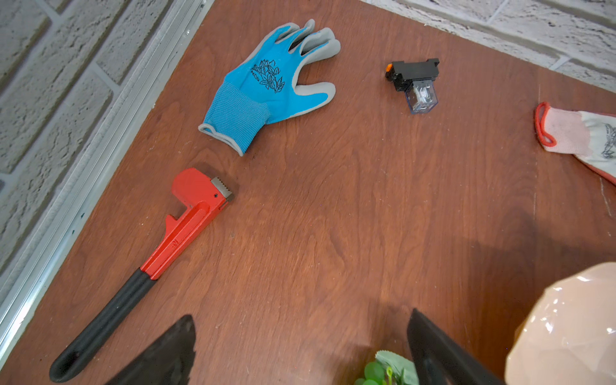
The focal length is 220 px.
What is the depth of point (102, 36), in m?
0.28
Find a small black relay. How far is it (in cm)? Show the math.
Location: (411, 76)
Edges: (412, 62), (415, 113)
Span in pixels = √((415 - 412)² + (113 - 62)²) = 51 px
Actual span ≈ 6.9 cm
Depth = focal length · actual span / span in pixels = 220 · 6.9 / 51 = 29.8 cm
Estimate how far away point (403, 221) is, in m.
0.27
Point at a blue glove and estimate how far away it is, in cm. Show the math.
Location: (260, 97)
Edges: (224, 141), (333, 33)
Span in pixels = √((333 - 224)² + (141 - 33)²) = 153 px
Actual span ≈ 21.4 cm
Depth = focal length · actual span / span in pixels = 220 · 21.4 / 153 = 30.8 cm
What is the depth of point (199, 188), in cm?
23.9
